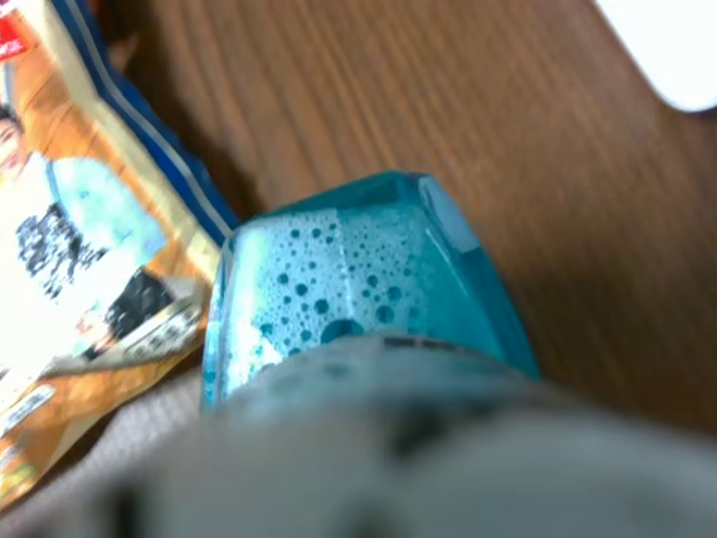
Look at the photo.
> Ignoring left-right and up-down, how far ahead of the fingers along the gripper's pointing direction is the packet in mm? Digits only.
63
> Find the gripper displacement, left-right and up-down in the camera view, that aligns it with the packet. Give it in mm. Digits only. Positive means right and up.
(-92, 25)
